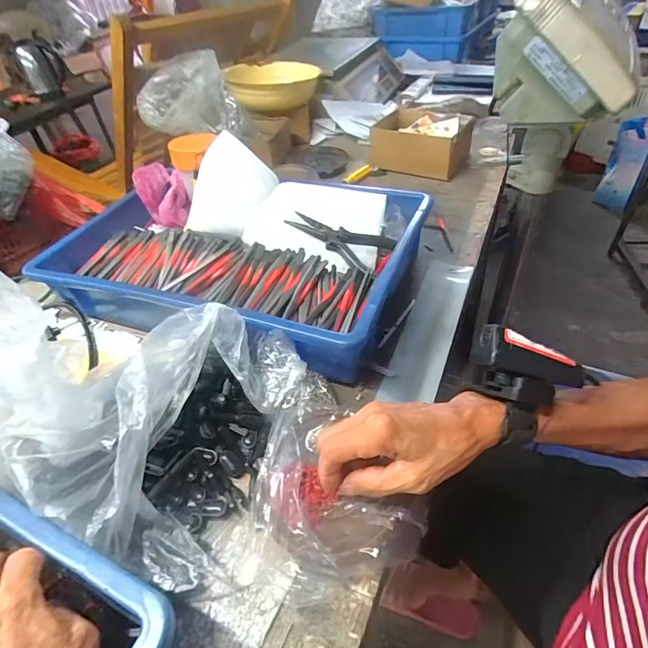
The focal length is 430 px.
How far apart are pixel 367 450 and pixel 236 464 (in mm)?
141

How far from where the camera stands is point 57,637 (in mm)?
209

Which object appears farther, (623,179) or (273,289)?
(623,179)

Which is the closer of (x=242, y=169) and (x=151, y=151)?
(x=242, y=169)

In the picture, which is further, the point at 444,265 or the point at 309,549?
the point at 444,265

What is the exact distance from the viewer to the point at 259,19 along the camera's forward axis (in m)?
1.09

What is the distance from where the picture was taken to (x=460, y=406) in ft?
0.98

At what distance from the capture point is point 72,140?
219.6 cm

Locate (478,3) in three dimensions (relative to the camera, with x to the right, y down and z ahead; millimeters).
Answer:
(416, -862, 1144)

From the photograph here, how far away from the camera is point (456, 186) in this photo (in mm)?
686

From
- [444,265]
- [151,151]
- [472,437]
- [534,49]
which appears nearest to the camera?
[472,437]

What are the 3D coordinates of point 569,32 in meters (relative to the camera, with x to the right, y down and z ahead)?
(0.234, -0.279, 0.407)

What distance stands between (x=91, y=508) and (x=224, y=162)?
0.42 m

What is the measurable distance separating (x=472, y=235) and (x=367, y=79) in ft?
2.01

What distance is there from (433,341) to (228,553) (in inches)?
10.91

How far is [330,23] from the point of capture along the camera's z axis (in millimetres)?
1189

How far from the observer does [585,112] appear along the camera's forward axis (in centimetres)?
46.1

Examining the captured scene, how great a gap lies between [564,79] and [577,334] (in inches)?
39.62

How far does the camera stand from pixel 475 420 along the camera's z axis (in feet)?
0.94

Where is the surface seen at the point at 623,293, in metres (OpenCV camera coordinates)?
(0.935, -0.096, 1.326)

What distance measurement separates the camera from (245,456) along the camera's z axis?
1.210 feet

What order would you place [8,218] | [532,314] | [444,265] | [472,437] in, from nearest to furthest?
[472,437] < [444,265] < [8,218] < [532,314]

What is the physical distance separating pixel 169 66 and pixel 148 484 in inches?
26.93
